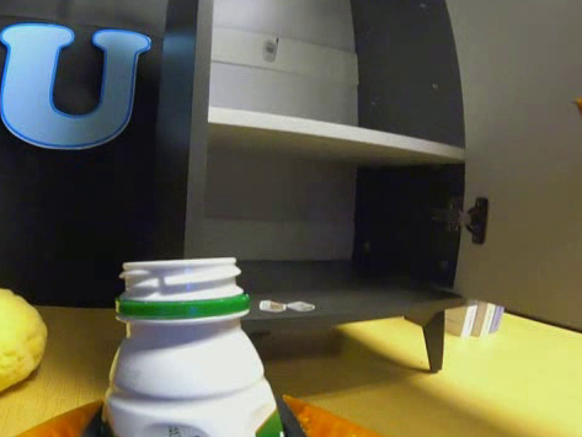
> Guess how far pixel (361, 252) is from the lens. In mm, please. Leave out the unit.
696
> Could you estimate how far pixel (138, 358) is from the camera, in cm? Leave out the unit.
9.4
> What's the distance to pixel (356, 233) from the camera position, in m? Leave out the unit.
0.715
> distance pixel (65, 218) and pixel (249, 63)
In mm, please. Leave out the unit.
481
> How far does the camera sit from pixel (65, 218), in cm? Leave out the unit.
67.1
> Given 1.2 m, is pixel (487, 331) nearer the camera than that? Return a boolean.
True
